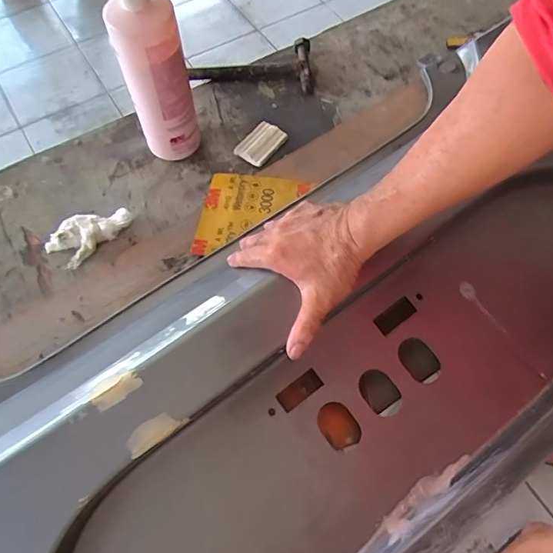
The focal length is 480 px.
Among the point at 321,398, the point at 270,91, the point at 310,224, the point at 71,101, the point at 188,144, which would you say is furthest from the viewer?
the point at 71,101

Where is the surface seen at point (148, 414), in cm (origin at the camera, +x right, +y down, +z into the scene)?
(-11.8, 12.7, 45.0)

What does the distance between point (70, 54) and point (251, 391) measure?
1554 millimetres

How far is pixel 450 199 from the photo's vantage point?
381 millimetres

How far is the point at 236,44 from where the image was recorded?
1.72 metres

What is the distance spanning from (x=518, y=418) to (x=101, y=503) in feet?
1.41

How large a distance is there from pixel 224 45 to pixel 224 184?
1.26 m

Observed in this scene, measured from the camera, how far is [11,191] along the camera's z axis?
68.7cm

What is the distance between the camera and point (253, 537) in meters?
0.48

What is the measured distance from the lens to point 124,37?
52.8cm

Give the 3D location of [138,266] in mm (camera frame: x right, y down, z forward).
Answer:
(-177, -13, 614)

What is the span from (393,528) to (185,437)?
0.735ft

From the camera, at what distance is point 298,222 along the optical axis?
469 millimetres

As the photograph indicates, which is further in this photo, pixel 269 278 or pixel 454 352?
pixel 454 352

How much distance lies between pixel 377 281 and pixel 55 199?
457mm

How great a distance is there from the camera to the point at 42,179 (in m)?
0.70

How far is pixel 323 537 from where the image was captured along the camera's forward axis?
18.95 inches

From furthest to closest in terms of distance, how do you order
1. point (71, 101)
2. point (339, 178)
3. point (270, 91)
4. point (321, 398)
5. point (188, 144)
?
1. point (71, 101)
2. point (270, 91)
3. point (188, 144)
4. point (339, 178)
5. point (321, 398)

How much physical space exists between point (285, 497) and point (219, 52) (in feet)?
5.21

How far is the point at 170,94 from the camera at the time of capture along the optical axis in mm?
590

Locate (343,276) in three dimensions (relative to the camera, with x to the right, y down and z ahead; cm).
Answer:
(6.3, 0.0, 45.0)

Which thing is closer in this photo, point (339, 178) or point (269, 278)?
point (269, 278)

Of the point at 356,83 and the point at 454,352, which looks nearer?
the point at 454,352
